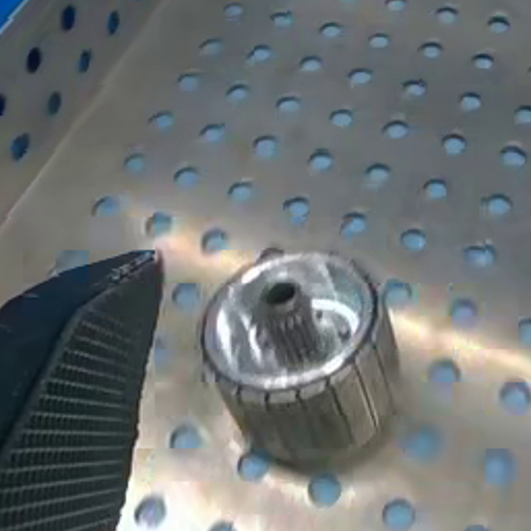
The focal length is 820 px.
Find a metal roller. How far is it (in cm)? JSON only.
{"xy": [300, 354], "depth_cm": 16.1}
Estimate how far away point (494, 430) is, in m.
0.180
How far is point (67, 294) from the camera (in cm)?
8.1
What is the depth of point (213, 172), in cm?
22.6
